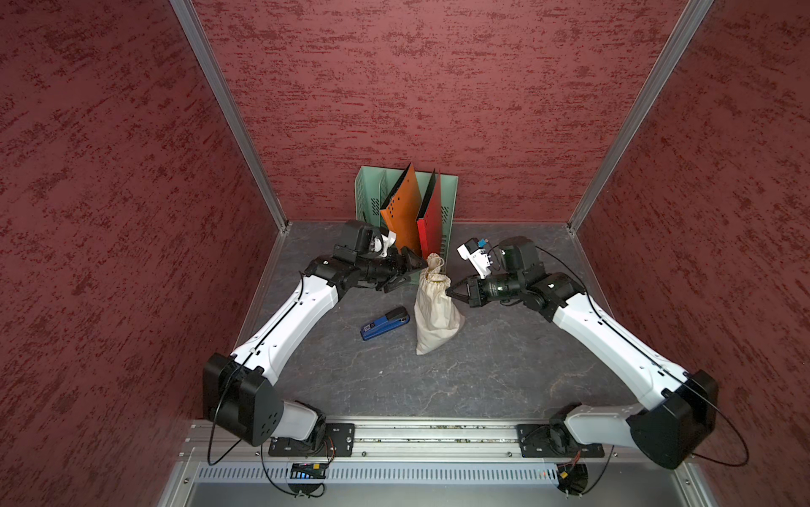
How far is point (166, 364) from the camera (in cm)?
69.2
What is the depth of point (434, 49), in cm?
78.1
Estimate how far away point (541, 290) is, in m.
0.541
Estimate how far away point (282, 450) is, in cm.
74.1
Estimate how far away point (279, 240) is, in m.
1.238
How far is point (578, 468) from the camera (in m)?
0.732
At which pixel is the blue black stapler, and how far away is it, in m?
(398, 317), 0.940 m
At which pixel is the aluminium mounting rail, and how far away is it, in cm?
(369, 440), 77.0 cm
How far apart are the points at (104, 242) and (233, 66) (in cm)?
55.8
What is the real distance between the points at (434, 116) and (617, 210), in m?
0.682
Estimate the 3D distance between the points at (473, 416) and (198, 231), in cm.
85.9
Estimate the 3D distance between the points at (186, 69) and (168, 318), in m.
0.602
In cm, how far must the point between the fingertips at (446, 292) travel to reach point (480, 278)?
10.5
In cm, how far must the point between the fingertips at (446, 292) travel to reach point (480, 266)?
11.0
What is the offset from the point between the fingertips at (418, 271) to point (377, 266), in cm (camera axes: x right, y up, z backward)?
-9.0, 1.8, 9.9
